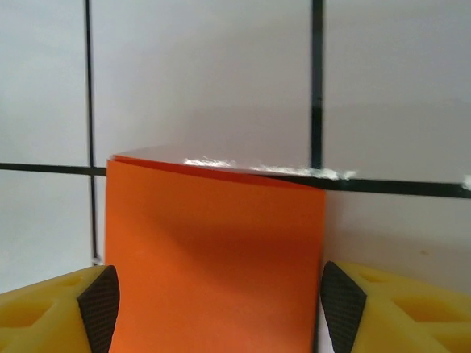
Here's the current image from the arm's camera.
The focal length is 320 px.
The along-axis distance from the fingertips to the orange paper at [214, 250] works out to 2.0 centimetres.
